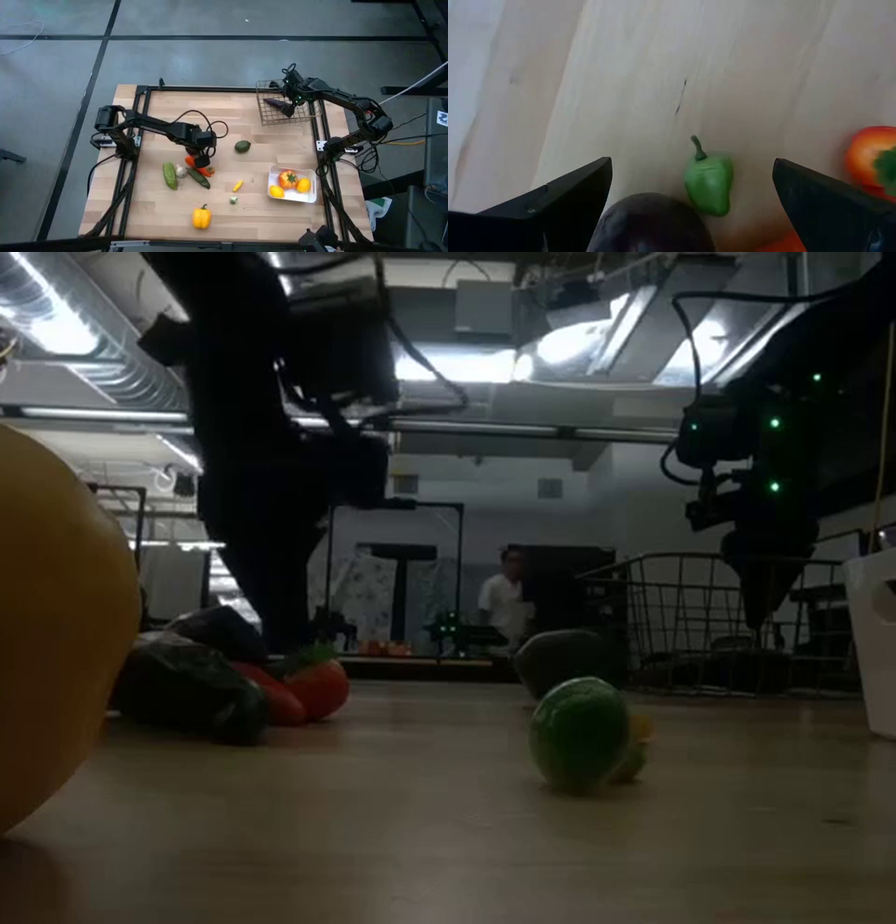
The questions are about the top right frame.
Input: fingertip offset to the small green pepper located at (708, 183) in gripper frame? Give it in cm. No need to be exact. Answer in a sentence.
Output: Your fingertips get to the small green pepper located at (708, 183) if you move the hand 1 cm to the right, 1 cm down and 0 cm forward.
